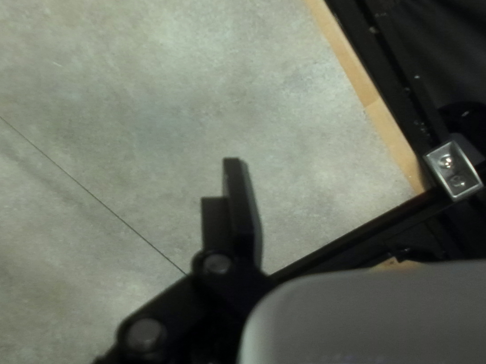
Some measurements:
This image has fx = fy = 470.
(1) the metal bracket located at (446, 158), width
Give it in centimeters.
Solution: 2.0 cm.
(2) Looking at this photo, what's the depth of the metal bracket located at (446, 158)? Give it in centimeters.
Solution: 28.2 cm.
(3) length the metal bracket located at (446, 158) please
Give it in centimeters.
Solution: 3.4 cm.
